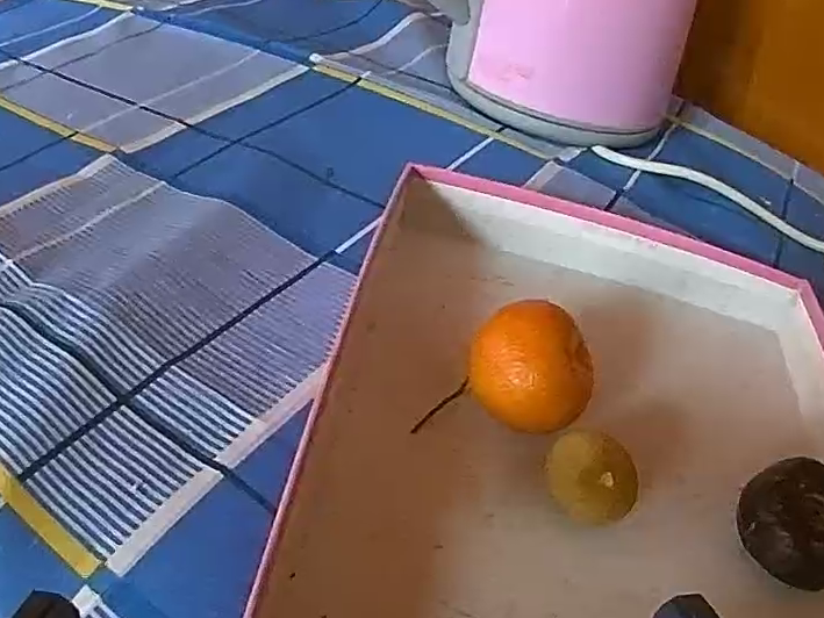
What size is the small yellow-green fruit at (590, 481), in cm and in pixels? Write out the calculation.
Physical size ≈ 2.7 cm
Endpoints: (590, 431), (590, 525)
Apparent size = 525 - 431 = 94 px
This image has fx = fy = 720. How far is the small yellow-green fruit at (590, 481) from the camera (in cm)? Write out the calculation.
Distance = focal length · physical size / apparent size = 720 · 2.7 / 94 = 20.7 cm
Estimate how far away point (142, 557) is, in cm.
18.0
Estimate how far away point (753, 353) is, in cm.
27.3
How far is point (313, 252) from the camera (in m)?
0.285
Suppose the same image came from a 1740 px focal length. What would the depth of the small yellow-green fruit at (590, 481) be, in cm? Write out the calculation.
Distance = focal length · physical size / apparent size = 1740 · 2.7 / 94 = 50.0 cm
